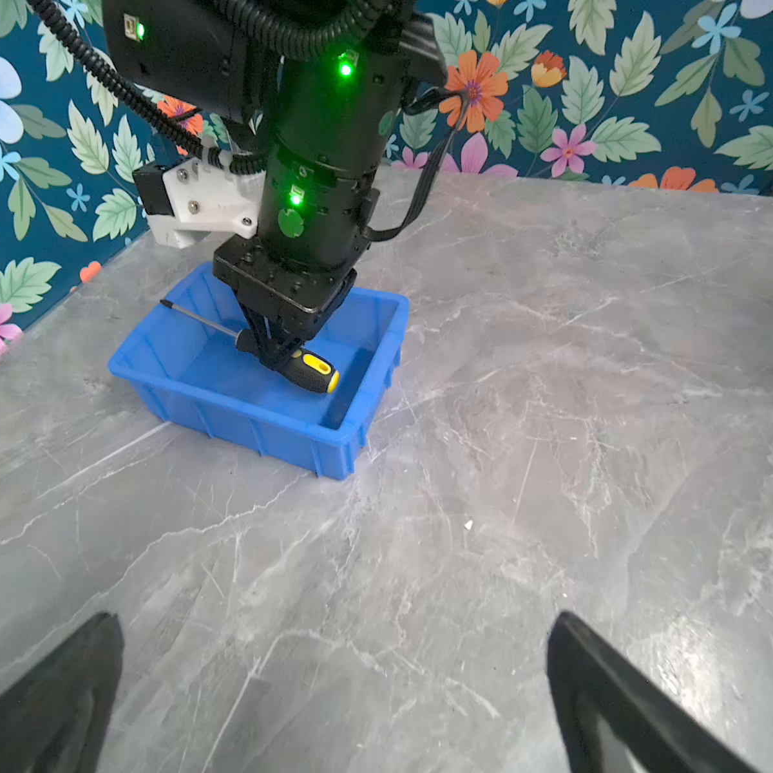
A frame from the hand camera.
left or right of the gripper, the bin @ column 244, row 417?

Left.

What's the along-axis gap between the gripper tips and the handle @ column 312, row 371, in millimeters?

Approx. 228 mm.

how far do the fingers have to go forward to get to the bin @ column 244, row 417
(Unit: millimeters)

Approx. 194 mm.

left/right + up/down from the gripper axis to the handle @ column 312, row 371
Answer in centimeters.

Left by 2.0 cm; down by 4.6 cm.

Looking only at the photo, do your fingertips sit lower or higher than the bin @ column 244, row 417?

Lower.

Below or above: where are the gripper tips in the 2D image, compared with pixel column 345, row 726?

Above.

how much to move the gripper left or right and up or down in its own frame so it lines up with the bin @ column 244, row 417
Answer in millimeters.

Left by 65 mm; down by 62 mm.

